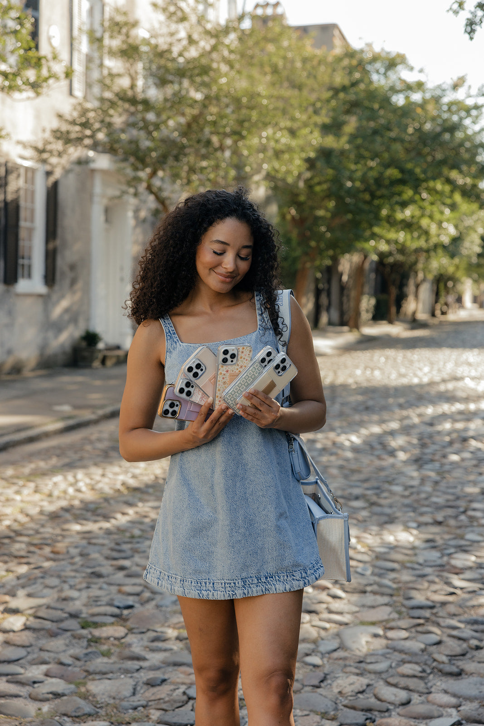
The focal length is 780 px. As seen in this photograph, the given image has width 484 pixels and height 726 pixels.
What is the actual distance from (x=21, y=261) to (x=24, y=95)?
9.30 ft

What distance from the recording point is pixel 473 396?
12922 mm

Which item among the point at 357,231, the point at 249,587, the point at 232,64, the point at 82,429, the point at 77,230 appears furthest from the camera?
the point at 357,231

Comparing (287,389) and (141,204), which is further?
(141,204)

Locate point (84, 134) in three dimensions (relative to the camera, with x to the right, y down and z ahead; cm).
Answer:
(-276, -400, 1362)

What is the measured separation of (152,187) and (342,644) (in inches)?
463

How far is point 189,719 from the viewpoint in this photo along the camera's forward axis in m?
3.09

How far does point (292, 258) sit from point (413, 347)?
15.3 feet

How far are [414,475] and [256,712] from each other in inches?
219

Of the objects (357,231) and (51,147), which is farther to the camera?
(357,231)

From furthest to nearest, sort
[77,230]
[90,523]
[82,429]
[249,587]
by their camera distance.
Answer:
1. [77,230]
2. [82,429]
3. [90,523]
4. [249,587]

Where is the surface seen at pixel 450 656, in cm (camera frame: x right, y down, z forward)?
(96, 136, 360)

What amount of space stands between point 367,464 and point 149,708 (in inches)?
192

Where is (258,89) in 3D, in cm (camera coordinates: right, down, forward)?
(28, -454, 1291)

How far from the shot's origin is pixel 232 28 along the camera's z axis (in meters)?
13.5

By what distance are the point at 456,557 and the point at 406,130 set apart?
17697mm

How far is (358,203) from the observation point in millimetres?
20797

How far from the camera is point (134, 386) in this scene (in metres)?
2.29

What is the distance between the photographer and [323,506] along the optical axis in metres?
2.30

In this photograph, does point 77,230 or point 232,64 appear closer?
point 232,64

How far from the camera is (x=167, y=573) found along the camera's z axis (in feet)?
7.22

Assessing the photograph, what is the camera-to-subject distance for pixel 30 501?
20.4ft

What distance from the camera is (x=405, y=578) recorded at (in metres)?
4.59
